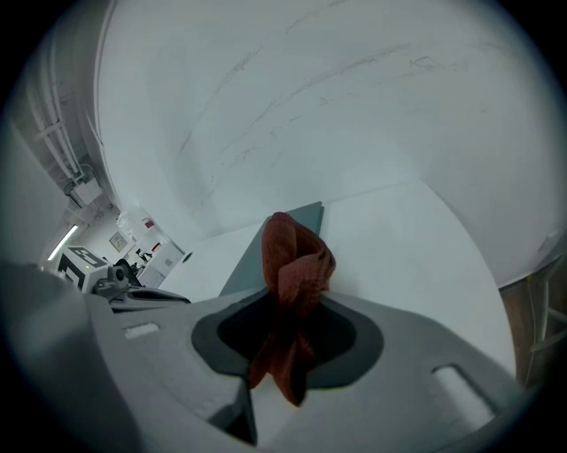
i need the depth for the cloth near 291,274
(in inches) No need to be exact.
Roughly 4in from the viewpoint.
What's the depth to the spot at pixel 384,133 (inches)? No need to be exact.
The spot at pixel 384,133 sits about 6in away.
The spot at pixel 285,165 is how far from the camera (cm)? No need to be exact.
Maybe 26cm.
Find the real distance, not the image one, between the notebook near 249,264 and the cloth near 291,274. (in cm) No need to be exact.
They're about 15cm apart.
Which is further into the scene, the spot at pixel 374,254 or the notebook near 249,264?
The notebook near 249,264 is the farther one.
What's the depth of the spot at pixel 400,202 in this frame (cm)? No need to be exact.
It's about 17cm away.
